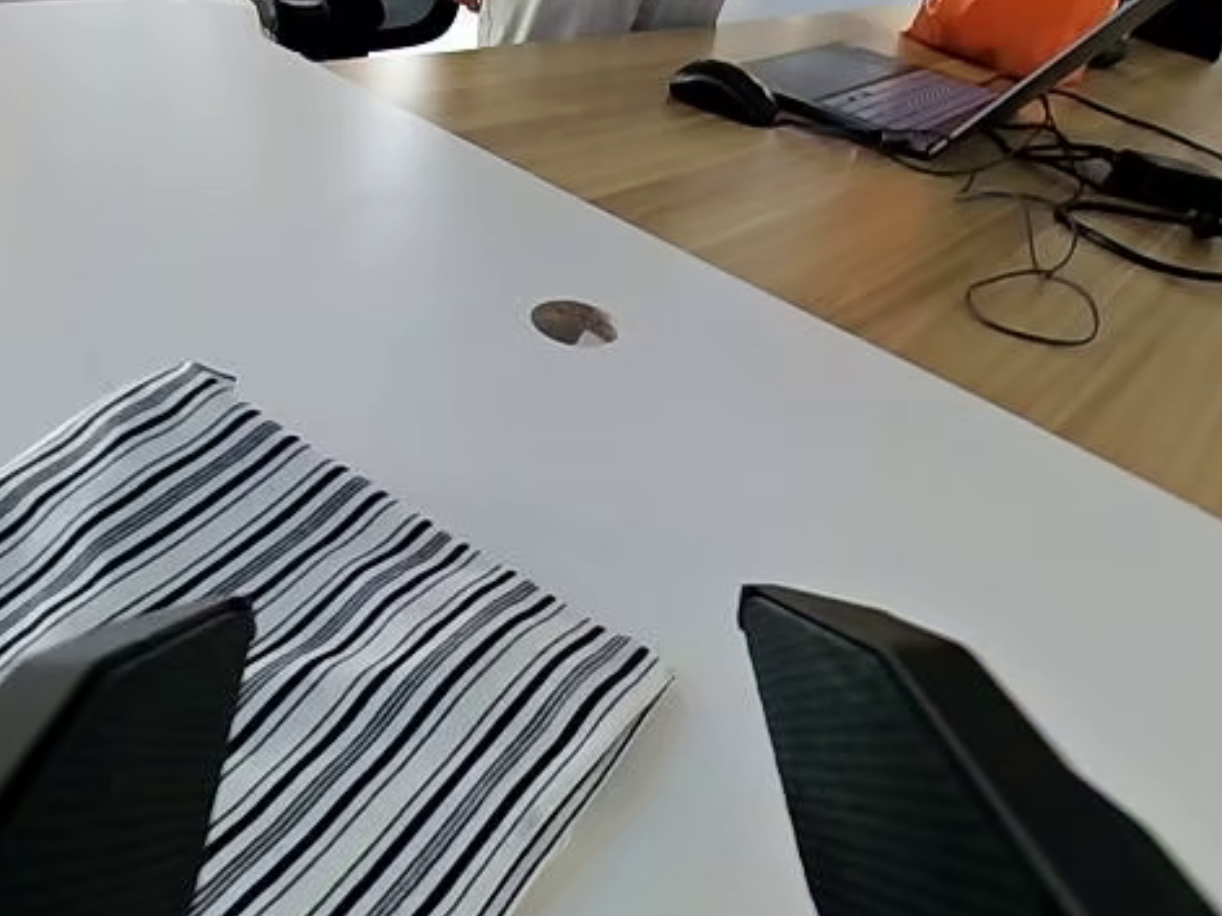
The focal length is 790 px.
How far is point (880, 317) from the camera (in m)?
0.446
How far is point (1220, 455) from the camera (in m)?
0.383
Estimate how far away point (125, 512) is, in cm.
26.7
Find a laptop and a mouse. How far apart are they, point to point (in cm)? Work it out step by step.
Laptop: pixel (901, 105), depth ≈ 72.9 cm
Mouse: pixel (722, 86), depth ≈ 67.2 cm
Gap across the image ≈ 18.0 cm
Depth gap = 72.9 - 67.2 = 5.7 cm
Distance = √(gap across the image² + depth gap²) = √(18.0² + 5.7²) = 18.9 cm
